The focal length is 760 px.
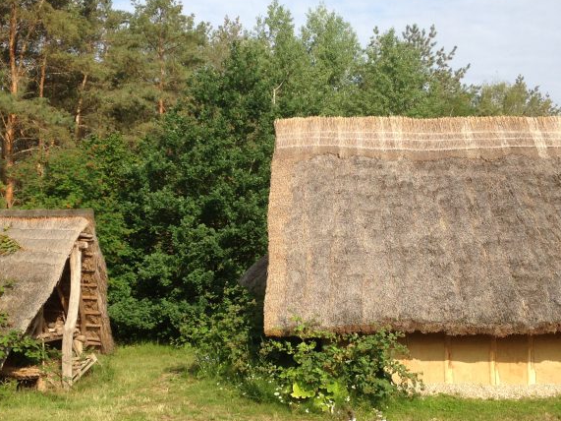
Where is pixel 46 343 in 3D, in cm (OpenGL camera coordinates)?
(-483, -275, -1562)

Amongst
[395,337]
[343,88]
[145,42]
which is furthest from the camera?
[343,88]

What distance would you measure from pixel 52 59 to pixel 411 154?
1757cm

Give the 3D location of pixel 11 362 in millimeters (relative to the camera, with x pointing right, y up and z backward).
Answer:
(-4901, -2762, -13764)

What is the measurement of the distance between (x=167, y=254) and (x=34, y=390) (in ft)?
23.7

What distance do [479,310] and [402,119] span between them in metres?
5.13

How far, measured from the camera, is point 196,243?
63.5 ft

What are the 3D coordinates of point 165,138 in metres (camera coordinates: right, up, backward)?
(-3.15, 1.98, -20.72)

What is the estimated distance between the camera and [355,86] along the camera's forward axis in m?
43.0

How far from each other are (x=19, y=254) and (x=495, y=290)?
27.8ft

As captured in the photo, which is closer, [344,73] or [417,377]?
[417,377]

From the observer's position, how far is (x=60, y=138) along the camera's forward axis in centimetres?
2523

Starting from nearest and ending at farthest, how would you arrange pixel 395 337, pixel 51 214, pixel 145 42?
pixel 395 337 < pixel 51 214 < pixel 145 42

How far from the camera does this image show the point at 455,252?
1274cm

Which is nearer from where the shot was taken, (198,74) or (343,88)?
(198,74)

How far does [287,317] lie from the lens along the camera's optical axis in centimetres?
1177

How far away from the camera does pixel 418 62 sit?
41408 mm

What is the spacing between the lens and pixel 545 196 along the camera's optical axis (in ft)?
45.8

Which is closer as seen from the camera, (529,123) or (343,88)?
(529,123)

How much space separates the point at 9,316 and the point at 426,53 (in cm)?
3548

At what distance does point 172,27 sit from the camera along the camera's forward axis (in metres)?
34.1

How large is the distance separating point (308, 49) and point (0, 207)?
2732 centimetres

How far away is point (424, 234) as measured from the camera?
1308 centimetres
